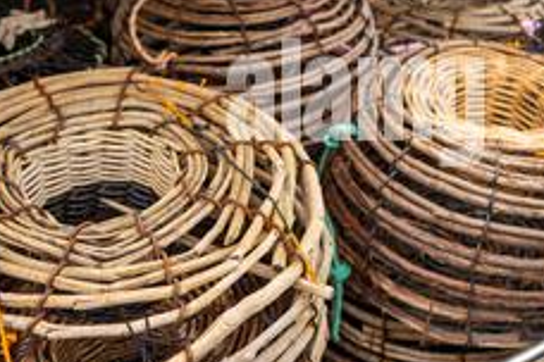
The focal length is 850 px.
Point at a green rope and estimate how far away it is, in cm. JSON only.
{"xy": [335, 260], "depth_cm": 156.2}
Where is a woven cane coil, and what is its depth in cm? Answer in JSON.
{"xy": [94, 275], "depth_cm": 119.8}
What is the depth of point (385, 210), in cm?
162.7
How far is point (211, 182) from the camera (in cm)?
139.4
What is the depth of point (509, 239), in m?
1.54
